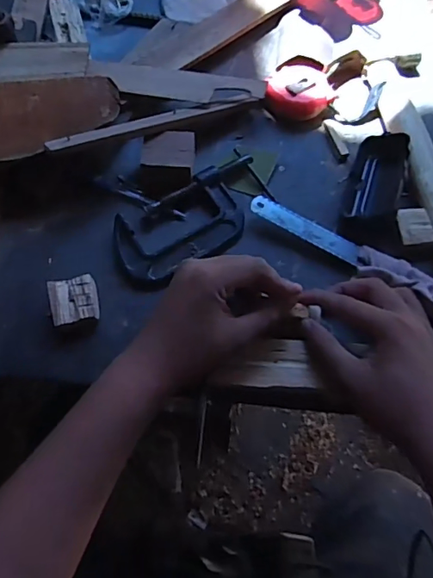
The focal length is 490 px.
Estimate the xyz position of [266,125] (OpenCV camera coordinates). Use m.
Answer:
(0.055, -0.189, 0.545)

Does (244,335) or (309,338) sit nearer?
(244,335)

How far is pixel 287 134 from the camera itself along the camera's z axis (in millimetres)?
542

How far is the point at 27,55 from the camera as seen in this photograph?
0.521 m

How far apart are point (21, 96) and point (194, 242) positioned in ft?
0.787

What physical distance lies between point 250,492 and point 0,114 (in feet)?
2.891

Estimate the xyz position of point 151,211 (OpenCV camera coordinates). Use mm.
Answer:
(-67, -80, 480)

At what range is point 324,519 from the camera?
0.781 m

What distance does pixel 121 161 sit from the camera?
1.653 feet

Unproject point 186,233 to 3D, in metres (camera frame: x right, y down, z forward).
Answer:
(-0.032, -0.058, 0.477)

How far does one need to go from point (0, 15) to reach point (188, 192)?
0.314 m

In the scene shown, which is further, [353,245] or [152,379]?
[353,245]

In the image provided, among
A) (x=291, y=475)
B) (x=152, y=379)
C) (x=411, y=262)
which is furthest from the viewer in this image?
(x=291, y=475)

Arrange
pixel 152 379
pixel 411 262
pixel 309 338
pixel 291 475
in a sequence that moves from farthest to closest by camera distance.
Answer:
pixel 291 475, pixel 411 262, pixel 309 338, pixel 152 379

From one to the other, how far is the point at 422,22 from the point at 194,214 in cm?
162.7

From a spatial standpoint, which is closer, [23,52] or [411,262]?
[411,262]

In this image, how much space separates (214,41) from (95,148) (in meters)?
0.208

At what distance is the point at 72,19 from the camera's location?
56.8 cm

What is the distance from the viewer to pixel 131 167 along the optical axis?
1.648 ft

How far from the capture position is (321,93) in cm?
53.4

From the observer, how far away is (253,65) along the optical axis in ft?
1.918

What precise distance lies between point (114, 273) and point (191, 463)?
2.363 feet

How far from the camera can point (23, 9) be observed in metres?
0.588
